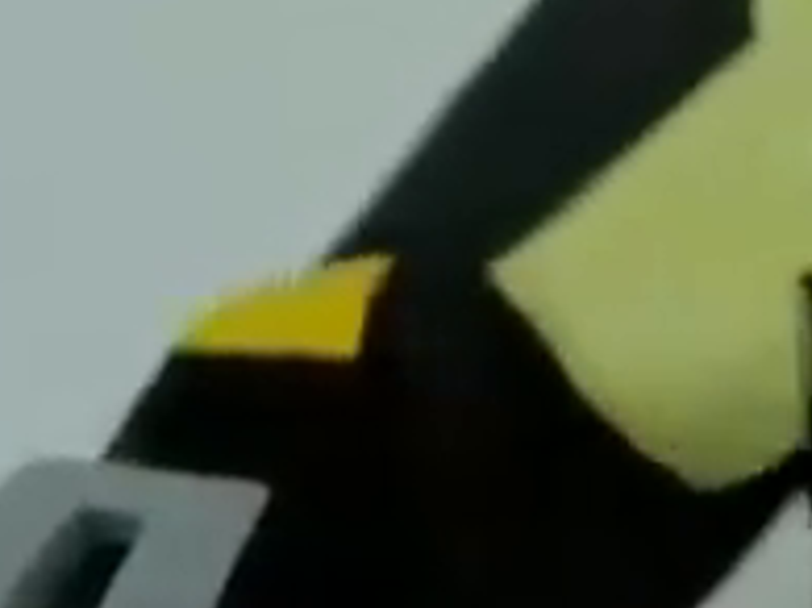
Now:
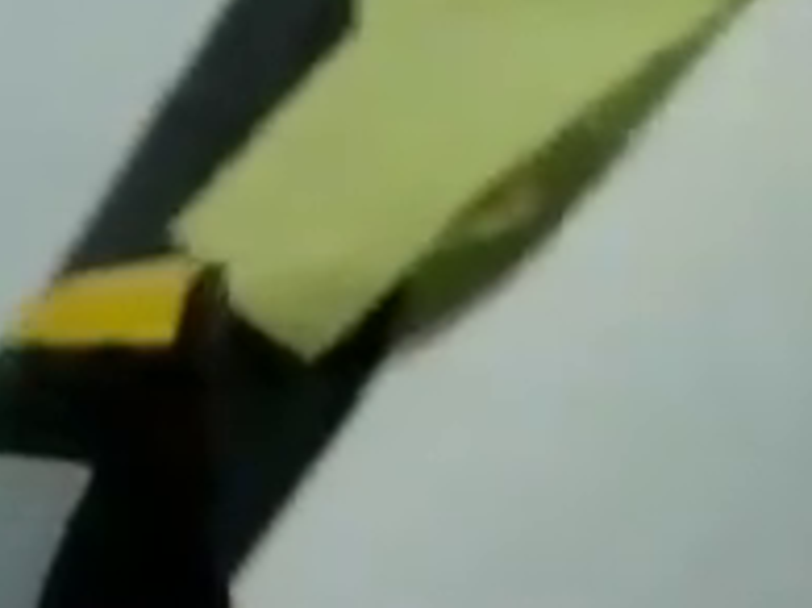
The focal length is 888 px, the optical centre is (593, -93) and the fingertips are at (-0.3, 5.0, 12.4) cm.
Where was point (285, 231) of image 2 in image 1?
[670, 300]
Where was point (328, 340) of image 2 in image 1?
[740, 473]
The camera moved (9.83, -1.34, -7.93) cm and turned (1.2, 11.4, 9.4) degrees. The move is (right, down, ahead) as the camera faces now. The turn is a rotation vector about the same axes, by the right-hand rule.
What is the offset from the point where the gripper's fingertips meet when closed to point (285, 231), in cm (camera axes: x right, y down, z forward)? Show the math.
In image 1: (670, 300)
Lens distortion: too large to triangulate
Depth by eye ≈ 25.3 cm
Right of the camera ≈ -9.7 cm
Down from the camera ≈ 10.1 cm
Offset = (right, down, depth) - fingertips = (-9.7, 10.1, 25.3) - (-0.3, 5.0, 12.4) = (-9.4, 5.1, 12.9) cm
Would closing now pinch that exact spot? no
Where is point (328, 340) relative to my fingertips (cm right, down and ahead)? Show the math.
In image 1: (740, 473)
Lens distortion: too large to triangulate
Depth by eye ≈ 23.4 cm
Right of the camera ≈ -7.9 cm
Down from the camera ≈ 12.9 cm
Offset = (right, down, depth) - fingertips = (-7.9, 12.9, 23.4) - (-0.3, 5.0, 12.4) = (-7.6, 7.9, 11.0) cm
Would closing now pinch that exact spot? no
